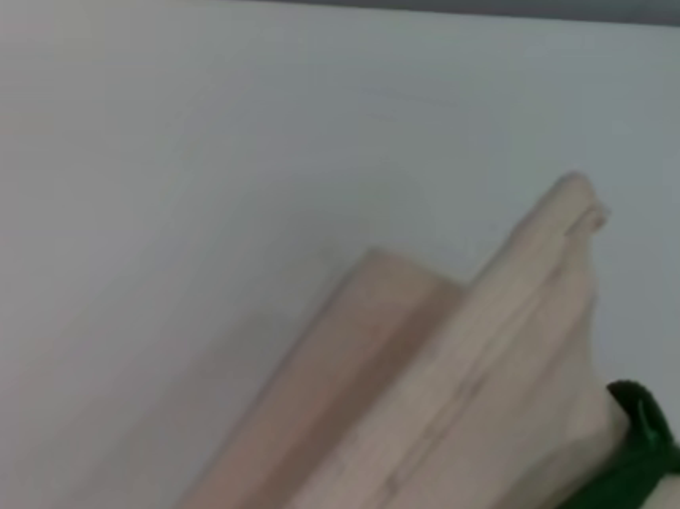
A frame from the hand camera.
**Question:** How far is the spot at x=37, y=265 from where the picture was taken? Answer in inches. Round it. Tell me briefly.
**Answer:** The spot at x=37, y=265 appears at a camera distance of 13 inches.

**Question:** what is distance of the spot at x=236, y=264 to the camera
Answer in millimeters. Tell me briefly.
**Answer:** In camera coordinates, the spot at x=236, y=264 has a depth of 351 millimeters.

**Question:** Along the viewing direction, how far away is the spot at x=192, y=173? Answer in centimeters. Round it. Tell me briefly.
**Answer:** Relative to the camera, the spot at x=192, y=173 sits at a depth of 36 centimeters.

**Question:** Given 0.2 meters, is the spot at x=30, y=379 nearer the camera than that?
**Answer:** No.

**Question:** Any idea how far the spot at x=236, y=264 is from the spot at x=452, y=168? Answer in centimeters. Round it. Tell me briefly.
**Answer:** Taking depth into account, the spot at x=236, y=264 and the spot at x=452, y=168 are 11 centimeters apart.

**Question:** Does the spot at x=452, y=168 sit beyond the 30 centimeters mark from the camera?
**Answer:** Yes.

